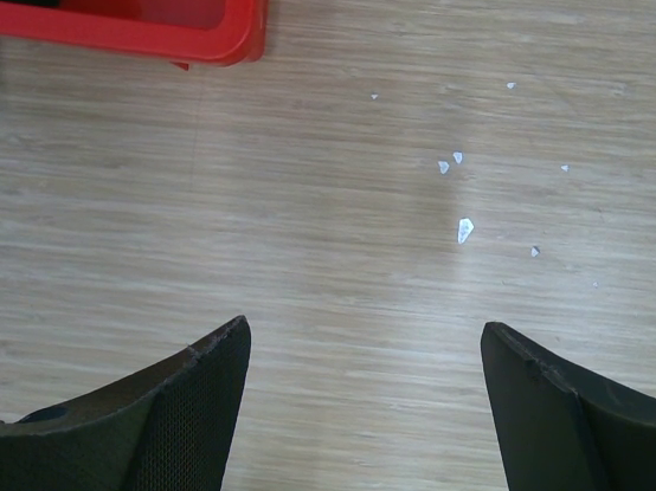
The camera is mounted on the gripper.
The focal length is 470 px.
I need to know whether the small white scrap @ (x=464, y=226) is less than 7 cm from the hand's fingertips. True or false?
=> false
